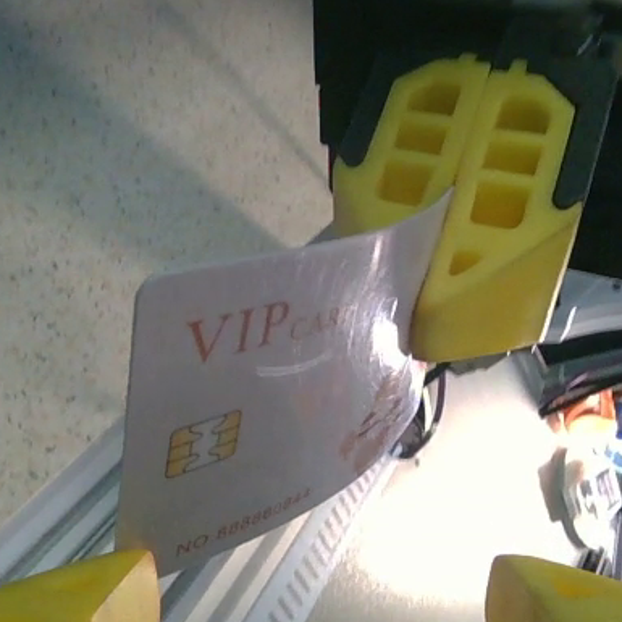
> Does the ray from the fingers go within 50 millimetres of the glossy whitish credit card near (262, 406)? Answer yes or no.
Yes
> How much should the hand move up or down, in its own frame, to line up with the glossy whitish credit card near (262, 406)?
You'd move 1.0 inches up.
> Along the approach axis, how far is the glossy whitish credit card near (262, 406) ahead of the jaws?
Roughly 0.4 inches ahead of the tips.
